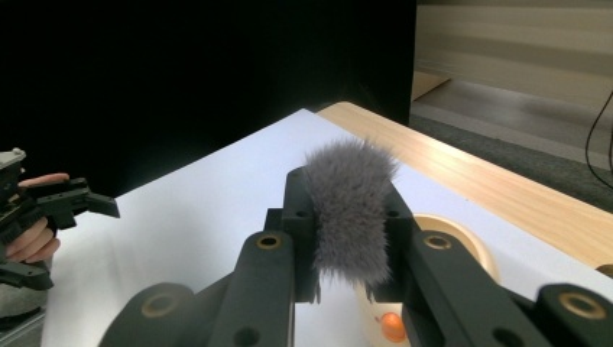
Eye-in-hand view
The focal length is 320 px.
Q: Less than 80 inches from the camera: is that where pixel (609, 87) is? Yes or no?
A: Yes
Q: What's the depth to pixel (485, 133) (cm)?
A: Roughly 152.3 centimetres
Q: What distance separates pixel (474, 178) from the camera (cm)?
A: Roughly 43.7 centimetres
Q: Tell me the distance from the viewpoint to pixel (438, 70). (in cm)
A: Roughly 155.4 centimetres
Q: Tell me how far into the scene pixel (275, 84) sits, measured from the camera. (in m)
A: Roughly 0.944 metres
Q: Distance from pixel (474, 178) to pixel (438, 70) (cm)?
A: Roughly 130.2 centimetres
